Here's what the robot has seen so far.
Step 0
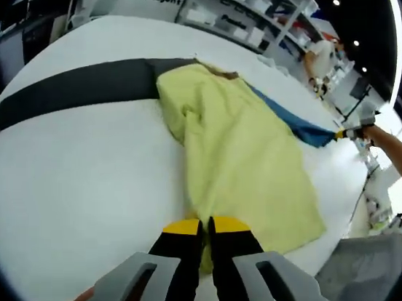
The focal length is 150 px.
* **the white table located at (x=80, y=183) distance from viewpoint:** 11.1 cm
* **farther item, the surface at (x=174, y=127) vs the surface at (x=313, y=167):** The surface at (x=313, y=167)
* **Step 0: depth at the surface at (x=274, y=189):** 17.8 cm
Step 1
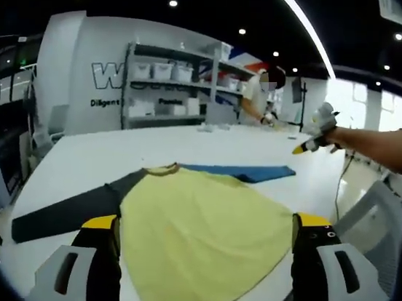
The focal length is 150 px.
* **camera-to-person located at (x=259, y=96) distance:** 165.4 cm
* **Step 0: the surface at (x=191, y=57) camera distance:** 37.4 cm
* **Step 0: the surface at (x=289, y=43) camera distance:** 236.3 cm
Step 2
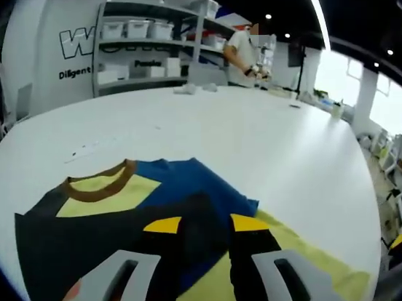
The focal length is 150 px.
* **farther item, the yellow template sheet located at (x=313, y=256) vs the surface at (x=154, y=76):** The surface at (x=154, y=76)
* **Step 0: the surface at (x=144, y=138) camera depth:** 17.0 cm
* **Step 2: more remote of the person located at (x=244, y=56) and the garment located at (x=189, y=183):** The person
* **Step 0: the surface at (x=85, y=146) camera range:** 13.3 cm
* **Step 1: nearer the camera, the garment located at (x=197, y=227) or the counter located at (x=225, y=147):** The garment
